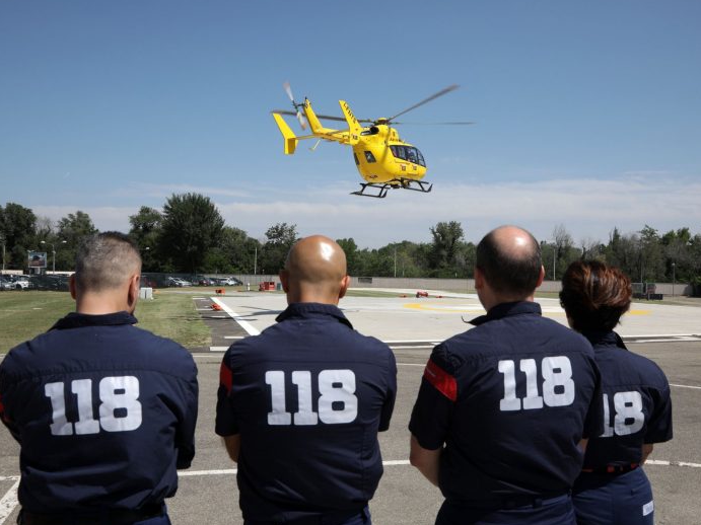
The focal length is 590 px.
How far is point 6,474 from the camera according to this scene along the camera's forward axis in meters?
5.55

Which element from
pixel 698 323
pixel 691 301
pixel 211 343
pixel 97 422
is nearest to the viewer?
pixel 97 422

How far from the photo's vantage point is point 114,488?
237 centimetres

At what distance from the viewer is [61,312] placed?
1080 inches

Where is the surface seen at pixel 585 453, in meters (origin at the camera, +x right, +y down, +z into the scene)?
(1.16, 0.94, 2.89)

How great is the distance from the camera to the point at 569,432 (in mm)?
2574

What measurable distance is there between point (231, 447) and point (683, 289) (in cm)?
8340

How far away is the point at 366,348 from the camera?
253 centimetres

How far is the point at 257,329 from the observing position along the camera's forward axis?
66.4 ft

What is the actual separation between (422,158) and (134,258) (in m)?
30.0

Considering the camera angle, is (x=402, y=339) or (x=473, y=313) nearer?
(x=402, y=339)

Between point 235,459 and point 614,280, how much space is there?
81.0 inches

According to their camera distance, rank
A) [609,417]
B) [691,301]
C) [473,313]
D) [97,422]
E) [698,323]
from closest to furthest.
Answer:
[97,422], [609,417], [698,323], [473,313], [691,301]

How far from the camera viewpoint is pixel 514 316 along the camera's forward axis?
2626 millimetres

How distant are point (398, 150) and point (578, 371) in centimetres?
2839

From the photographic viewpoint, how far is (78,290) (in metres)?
2.62

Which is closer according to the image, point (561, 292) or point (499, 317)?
point (499, 317)

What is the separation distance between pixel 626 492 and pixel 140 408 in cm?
230

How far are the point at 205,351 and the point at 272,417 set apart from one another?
1260cm

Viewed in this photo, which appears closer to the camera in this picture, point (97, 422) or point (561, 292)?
point (97, 422)

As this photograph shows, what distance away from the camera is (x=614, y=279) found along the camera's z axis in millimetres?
3026

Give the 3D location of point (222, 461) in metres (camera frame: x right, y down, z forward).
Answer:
(-1.31, 2.04, 6.05)

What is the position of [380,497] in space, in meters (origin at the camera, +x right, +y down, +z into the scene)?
(0.26, 2.04, 5.12)
